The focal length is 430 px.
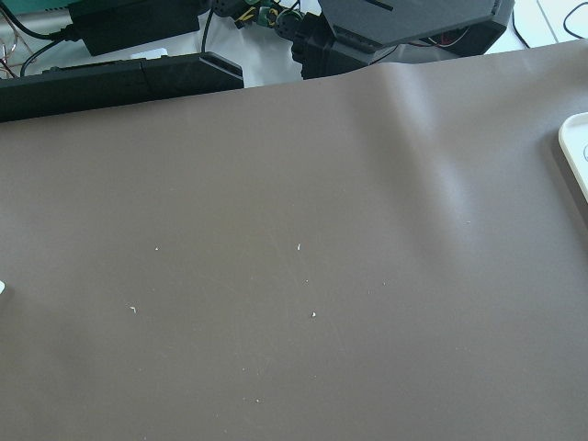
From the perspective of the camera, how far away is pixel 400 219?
468 mm

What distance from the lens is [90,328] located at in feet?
1.349

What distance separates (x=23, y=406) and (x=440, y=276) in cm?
42.1

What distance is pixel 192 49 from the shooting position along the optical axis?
0.636 m

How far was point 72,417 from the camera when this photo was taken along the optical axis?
38.6 cm

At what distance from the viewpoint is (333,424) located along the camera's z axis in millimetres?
400

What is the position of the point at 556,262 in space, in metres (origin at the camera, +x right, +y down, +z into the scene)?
(0.285, 0.043, 0.464)

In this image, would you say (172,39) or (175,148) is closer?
(175,148)

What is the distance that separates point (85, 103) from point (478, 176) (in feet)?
1.482

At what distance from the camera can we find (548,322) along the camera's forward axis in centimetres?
44.3

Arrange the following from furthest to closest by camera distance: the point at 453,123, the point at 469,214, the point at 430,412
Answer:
the point at 453,123
the point at 469,214
the point at 430,412

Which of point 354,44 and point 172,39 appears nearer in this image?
point 354,44

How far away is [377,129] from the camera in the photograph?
50.0 centimetres

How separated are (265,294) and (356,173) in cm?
17.0

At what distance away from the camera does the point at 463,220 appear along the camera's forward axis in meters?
0.472

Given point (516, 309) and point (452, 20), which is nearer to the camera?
point (516, 309)

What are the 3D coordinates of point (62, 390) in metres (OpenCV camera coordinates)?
(-0.214, 0.154, 0.393)

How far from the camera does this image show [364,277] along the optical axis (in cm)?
44.5

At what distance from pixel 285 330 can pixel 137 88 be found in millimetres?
310

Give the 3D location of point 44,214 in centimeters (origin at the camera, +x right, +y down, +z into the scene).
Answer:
(-25.9, -0.9, 44.3)

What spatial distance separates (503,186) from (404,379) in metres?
0.246

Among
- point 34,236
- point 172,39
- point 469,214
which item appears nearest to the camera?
point 34,236

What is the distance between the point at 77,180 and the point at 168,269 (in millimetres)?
141
